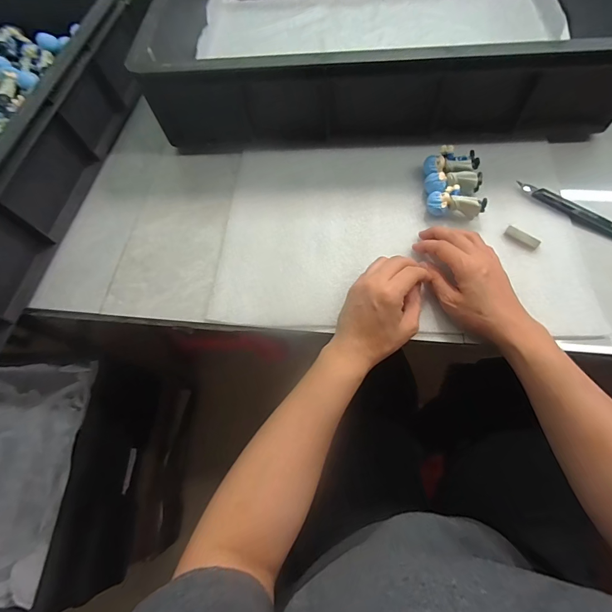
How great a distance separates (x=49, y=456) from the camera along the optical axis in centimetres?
70.4

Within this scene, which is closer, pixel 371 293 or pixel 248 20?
pixel 371 293

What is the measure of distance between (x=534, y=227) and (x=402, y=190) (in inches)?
6.10

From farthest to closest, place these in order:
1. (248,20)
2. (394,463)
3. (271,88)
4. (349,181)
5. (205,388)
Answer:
(205,388) → (248,20) → (394,463) → (349,181) → (271,88)

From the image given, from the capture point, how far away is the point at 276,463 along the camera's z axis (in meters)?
0.313

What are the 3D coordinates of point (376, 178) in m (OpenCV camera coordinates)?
(0.092, -0.168, 0.445)

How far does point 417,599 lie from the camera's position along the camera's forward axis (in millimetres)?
211

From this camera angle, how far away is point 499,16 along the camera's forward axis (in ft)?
1.733

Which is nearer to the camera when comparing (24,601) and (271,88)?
(271,88)

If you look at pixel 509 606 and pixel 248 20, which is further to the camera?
pixel 248 20

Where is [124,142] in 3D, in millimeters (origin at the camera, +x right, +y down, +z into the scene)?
(-271, -249, 521)

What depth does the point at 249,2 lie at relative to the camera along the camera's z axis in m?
0.605

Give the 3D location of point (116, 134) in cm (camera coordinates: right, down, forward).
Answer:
(-28.1, -25.9, 51.6)

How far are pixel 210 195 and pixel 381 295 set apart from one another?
27.3 cm

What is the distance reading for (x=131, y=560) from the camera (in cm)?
82.7

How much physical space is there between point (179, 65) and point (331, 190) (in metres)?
0.221

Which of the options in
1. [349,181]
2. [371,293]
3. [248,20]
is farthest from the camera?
[248,20]

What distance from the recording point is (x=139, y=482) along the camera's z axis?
2.787 ft

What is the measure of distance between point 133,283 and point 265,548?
0.986 ft

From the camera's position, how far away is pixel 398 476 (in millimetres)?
494

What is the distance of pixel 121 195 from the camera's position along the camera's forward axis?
476 mm

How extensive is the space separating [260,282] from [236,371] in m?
0.767

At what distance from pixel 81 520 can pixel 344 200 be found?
0.698 m
